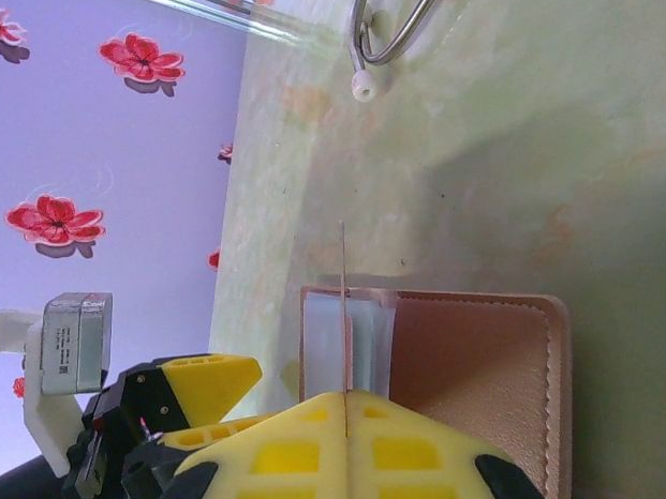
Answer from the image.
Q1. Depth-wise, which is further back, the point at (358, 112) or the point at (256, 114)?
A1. the point at (256, 114)

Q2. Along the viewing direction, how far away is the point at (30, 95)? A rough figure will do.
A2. 0.58 meters

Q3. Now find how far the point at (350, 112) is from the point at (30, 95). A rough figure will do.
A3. 0.58 meters

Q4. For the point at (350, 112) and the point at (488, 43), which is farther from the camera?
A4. the point at (350, 112)

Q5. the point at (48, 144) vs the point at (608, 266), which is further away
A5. the point at (48, 144)

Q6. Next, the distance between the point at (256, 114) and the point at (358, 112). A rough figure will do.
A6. 0.28 meters

